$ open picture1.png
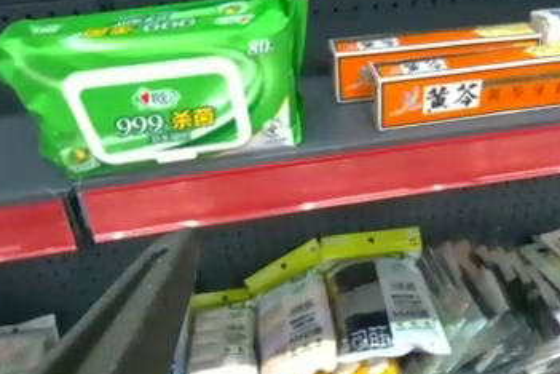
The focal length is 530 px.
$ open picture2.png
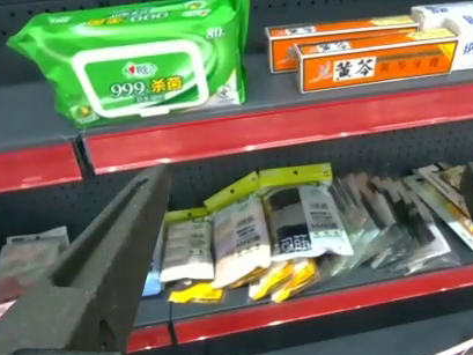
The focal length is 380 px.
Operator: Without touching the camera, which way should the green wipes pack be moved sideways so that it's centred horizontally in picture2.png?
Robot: right
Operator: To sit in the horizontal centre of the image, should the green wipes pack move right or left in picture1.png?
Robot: right
